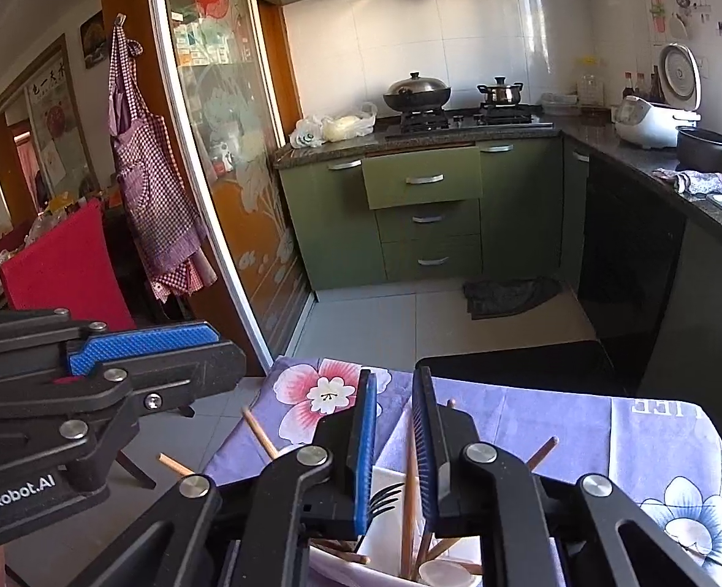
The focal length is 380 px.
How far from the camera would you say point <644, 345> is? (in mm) ~885 millimetres
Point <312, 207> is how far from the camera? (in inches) ~66.2 inches
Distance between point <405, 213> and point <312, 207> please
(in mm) ~419 millimetres
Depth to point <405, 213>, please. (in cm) ~163.7 centimetres
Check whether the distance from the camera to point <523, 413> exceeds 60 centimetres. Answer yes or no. no
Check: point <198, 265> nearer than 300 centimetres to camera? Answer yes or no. yes
